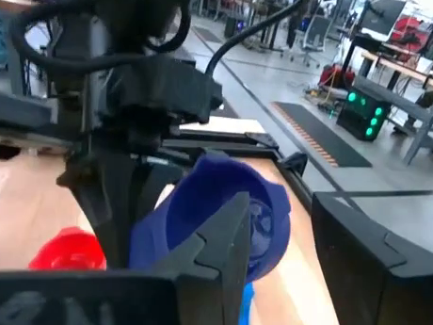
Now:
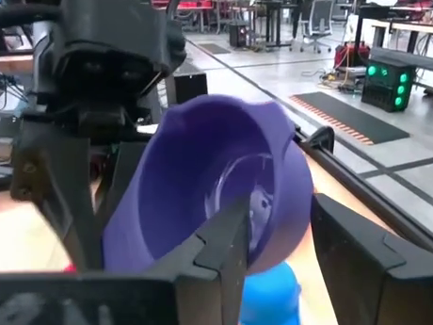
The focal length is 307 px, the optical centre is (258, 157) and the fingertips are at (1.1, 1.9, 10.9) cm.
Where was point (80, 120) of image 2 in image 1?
[129, 140]
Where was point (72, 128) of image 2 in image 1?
[118, 142]
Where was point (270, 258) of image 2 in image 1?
[263, 269]
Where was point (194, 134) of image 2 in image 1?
[215, 176]
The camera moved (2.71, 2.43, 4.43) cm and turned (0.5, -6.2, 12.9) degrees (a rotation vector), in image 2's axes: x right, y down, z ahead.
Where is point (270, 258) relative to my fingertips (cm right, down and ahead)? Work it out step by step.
Match in image 1: (263, 269)
Lens distortion: small
With the camera's turn undone = (263, 269) rotated by (-0.5, 6.2, -12.9) degrees = (322, 266)
Shift in x = 322 - 270 = 52 px
Pixels from centre = 322 - 258 = 64 px
Depth = (focal length × move right - pixels from centre × move ahead) / shift = (307 × 2.71 - 64 × 4.43) / 52 = (831.97 - 283.52) / 52 = 548.45 / 52 = 10.5 cm
Right of the camera = (x - centre x) × depth / focal length = (270 - 258) × 10.5 / 307 = 0.4 cm
Down from the camera = (y - centre y) × depth / focal length = (258 - 157) × 10.5 / 307 = 3.5 cm
Offset = (right, down, depth) - fingertips = (0.4, 3.5, 10.5) - (1.1, 1.9, 10.9) = (-0.7, 1.6, -0.4) cm
Is that point where the fingertips would close? maybe
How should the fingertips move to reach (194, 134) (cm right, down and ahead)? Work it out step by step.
Match in image 1: (215, 176)
Lens distortion: small
With the camera's turn undone = (215, 176) rotated by (-0.5, 6.2, -12.9) degrees = (254, 184)
Shift in x = 254 - 194 = 60 px
Pixels from centre = 254 - 258 = -4 px
Depth = (focal length × move right - pixels from centre × move ahead) / shift = (307 × 2.71 - (-4) × 4.43) / 60 = (831.97 - (-17.72)) / 60 = 849.69 / 60 = 14.2 cm
Right of the camera = (x - centre x) × depth / focal length = (194 - 258) × 14.2 / 307 = -3.0 cm
Down from the camera = (y - centre y) × depth / focal length = (134 - 157) × 14.2 / 307 = -1.1 cm
Offset = (right, down, depth) - fingertips = (-3.0, -1.1, 14.2) - (1.1, 1.9, 10.9) = (-4.1, -3.0, 3.3) cm
Is that point where the fingertips would close? no
